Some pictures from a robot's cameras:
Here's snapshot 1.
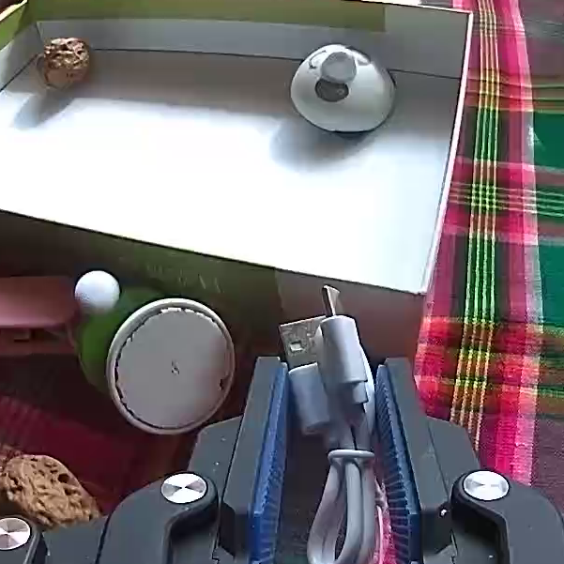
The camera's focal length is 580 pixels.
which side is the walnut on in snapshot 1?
left
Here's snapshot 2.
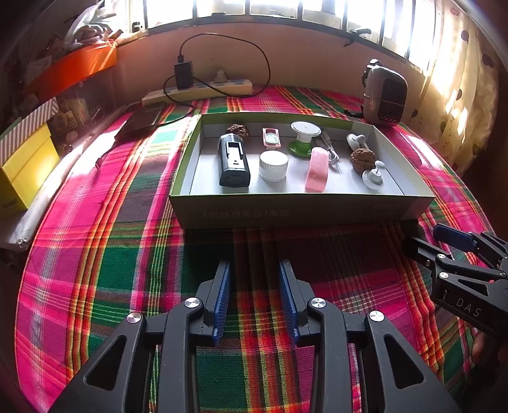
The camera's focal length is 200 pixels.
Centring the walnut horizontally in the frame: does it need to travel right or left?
left
